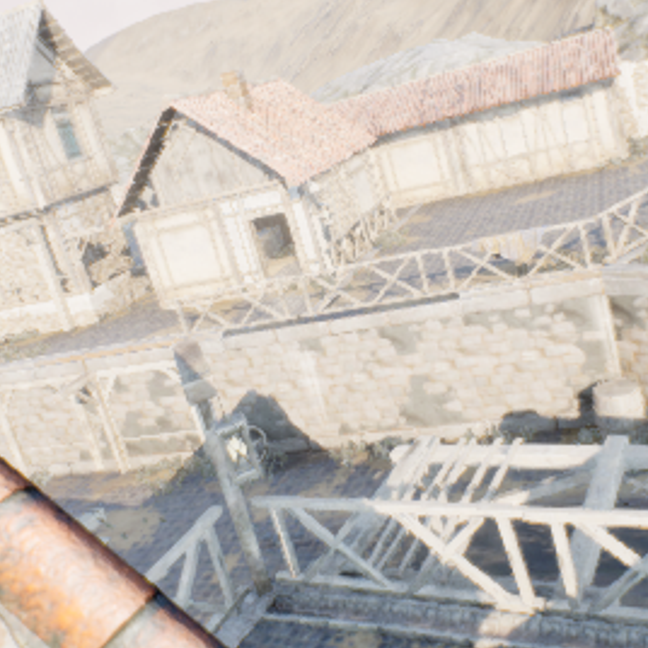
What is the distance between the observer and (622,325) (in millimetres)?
15829

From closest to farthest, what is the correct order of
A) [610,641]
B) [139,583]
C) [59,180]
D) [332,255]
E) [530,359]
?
[139,583] < [610,641] < [530,359] < [332,255] < [59,180]

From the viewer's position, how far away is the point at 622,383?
15.9 meters

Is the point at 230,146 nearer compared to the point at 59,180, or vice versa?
the point at 230,146

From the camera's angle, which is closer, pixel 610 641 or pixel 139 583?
pixel 139 583

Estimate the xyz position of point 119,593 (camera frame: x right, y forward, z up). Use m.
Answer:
(-0.23, 0.91, -0.30)

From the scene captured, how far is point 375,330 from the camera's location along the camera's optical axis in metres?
17.9

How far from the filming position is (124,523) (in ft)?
61.6

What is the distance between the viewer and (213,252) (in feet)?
74.3

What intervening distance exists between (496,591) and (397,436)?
11271 mm

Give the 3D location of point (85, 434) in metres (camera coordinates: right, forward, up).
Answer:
(-6.55, 21.80, -2.94)

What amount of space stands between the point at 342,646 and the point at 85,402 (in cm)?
1542

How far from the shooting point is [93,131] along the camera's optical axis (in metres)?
26.0

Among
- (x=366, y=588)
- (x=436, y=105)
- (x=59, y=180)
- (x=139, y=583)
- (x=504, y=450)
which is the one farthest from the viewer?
(x=436, y=105)

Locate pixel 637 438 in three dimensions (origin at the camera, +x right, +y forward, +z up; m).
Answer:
(6.28, 15.62, -2.24)

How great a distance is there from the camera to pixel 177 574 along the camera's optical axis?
16.1 m

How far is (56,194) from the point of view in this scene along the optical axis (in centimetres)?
2403

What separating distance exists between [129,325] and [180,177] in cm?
476

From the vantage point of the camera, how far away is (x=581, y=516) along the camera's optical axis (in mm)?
6566

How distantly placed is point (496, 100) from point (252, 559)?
21.9 m

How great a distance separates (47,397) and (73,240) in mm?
5282

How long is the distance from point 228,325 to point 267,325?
38.0 inches

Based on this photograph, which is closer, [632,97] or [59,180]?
[59,180]
